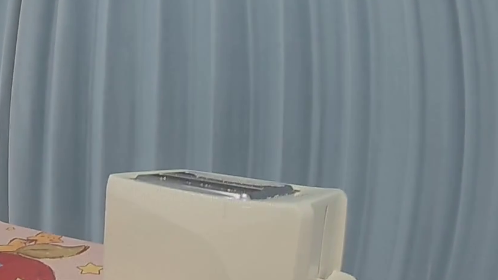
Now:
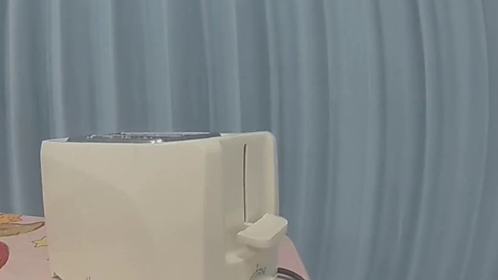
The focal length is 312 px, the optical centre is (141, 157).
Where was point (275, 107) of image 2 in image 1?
[315, 144]
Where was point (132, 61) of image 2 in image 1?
[176, 87]
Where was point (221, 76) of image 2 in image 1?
[265, 110]
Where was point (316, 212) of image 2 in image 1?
[348, 252]
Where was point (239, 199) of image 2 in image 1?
[316, 256]
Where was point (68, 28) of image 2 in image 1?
[114, 48]
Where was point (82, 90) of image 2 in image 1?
[124, 111]
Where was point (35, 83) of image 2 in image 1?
[76, 100]
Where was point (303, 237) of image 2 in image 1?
hidden
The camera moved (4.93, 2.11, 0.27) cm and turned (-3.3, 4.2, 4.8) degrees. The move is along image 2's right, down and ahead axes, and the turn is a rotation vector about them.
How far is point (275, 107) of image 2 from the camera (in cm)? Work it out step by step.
Same point in image 1: (315, 144)
Lens distortion: too large to triangulate
Estimated depth ≈ 83.6 cm
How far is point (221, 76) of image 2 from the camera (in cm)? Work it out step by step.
Same point in image 1: (265, 110)
Lens distortion: too large to triangulate
Estimated depth ≈ 87.0 cm
